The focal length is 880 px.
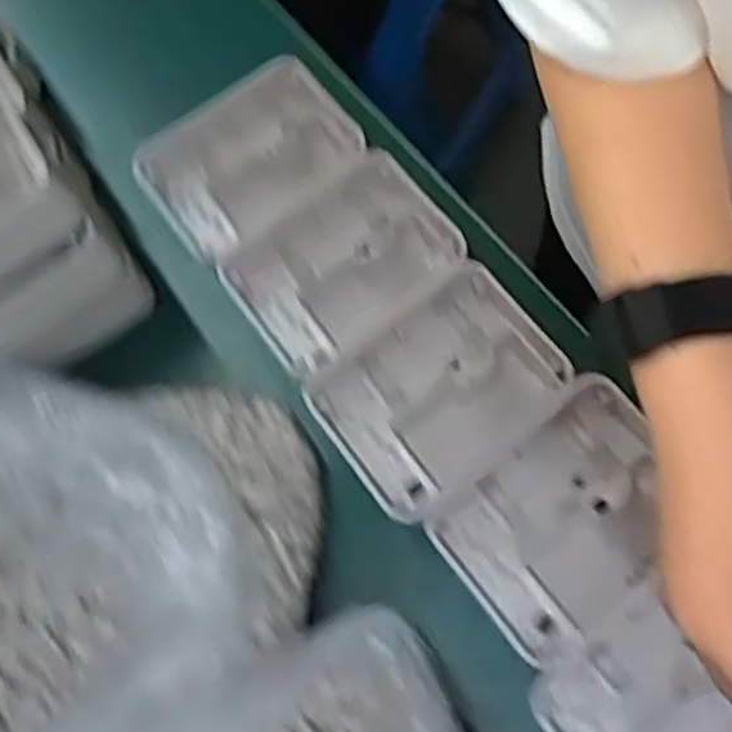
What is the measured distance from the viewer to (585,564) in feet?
1.53

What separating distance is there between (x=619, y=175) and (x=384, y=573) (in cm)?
29.6

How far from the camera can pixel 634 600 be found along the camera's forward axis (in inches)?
17.44

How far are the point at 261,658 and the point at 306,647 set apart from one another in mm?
21

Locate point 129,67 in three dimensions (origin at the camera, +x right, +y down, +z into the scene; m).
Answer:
(-0.200, -0.256, 0.755)

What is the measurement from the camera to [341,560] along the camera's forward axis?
20.38 inches

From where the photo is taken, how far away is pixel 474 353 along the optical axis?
0.53 metres

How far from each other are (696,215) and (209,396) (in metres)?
0.31

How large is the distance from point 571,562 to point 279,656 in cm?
15.4

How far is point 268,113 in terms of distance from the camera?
0.58 meters

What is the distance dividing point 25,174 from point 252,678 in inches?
10.75

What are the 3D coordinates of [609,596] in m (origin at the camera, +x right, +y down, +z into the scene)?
(0.124, 0.115, 0.450)

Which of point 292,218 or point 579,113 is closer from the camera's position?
point 579,113

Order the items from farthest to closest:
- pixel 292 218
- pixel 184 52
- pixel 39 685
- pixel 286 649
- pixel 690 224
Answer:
1. pixel 184 52
2. pixel 292 218
3. pixel 39 685
4. pixel 286 649
5. pixel 690 224

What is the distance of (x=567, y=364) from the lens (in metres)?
0.48

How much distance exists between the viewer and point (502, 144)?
1.30 m

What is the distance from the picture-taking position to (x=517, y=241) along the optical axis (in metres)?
1.27

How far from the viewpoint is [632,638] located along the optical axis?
1.461 feet

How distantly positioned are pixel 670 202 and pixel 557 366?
20.1cm

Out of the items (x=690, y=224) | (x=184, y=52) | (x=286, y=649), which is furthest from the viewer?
(x=184, y=52)

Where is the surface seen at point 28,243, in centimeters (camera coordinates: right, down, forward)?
(-17.5, -6.6, 48.4)

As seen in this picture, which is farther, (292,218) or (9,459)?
(292,218)

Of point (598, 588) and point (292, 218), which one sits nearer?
point (598, 588)
